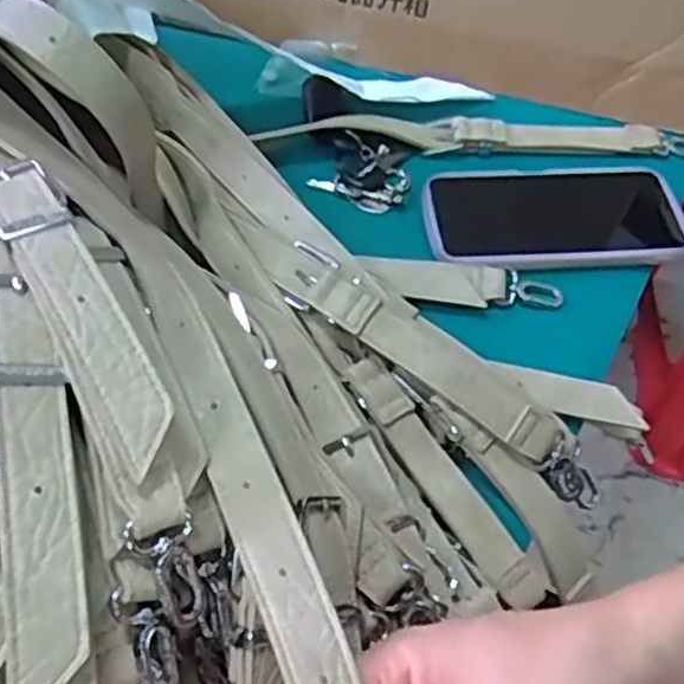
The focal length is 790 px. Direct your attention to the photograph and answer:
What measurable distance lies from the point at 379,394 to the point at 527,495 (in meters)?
0.093

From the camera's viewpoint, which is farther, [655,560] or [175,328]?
[655,560]

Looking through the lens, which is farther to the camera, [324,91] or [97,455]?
[324,91]

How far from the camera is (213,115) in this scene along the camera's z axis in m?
0.515

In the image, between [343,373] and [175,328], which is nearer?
[175,328]

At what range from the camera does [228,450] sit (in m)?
0.310

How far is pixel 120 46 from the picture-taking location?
0.529 m

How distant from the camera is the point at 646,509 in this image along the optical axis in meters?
1.233

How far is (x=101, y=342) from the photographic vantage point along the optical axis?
0.290m

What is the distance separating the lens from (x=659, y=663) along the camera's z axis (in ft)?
0.814

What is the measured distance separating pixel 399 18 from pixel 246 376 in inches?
15.66

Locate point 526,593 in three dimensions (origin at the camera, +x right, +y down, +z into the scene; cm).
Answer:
(9.0, 12.4, 38.5)

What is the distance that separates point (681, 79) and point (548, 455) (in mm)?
350

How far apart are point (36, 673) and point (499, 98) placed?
0.522 m

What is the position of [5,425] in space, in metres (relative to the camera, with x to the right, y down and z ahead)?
(-0.114, 0.028, 0.272)

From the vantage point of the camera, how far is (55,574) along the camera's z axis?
10.01 inches

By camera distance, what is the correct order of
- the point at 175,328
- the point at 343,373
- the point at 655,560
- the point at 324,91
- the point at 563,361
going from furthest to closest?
the point at 655,560 → the point at 324,91 → the point at 563,361 → the point at 343,373 → the point at 175,328

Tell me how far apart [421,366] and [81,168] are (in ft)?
0.650

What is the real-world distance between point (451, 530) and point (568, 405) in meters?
0.104

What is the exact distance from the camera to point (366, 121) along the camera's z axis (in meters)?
0.576

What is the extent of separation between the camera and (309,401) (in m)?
0.387

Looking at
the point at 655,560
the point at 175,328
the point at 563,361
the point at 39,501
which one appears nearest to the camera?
the point at 39,501

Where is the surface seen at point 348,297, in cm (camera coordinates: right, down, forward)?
(0.4, -2.3, 41.2)
